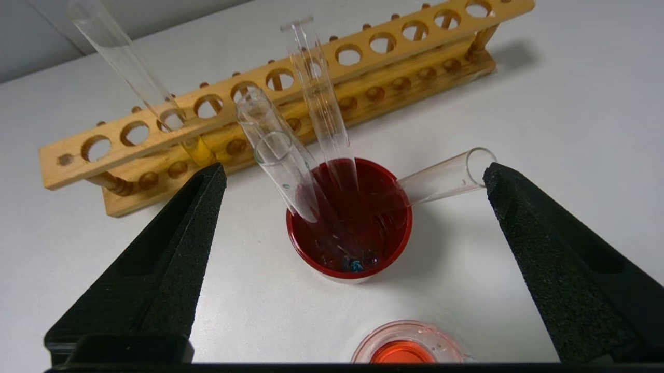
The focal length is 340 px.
| farther from camera (the spot at <357, 276> vs the spot at <203, 183>) | The spot at <357, 276> |
| the spot at <455, 34> z-depth | 274 millimeters |
| depth at the spot at <26, 302> | 299 millimeters |
| the spot at <611, 340> depth value | 68 millimeters |
